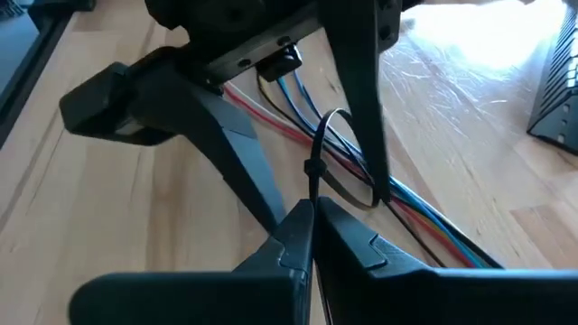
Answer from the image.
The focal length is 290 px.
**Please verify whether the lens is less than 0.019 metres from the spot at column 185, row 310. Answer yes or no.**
No

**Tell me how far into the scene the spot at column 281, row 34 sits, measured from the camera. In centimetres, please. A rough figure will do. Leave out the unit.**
13

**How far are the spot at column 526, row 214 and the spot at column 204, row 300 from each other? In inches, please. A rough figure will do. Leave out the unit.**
9

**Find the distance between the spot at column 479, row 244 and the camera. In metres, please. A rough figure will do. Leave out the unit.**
0.17

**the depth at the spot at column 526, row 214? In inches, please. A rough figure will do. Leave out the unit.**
7

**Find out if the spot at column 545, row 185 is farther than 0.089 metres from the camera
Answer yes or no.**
Yes

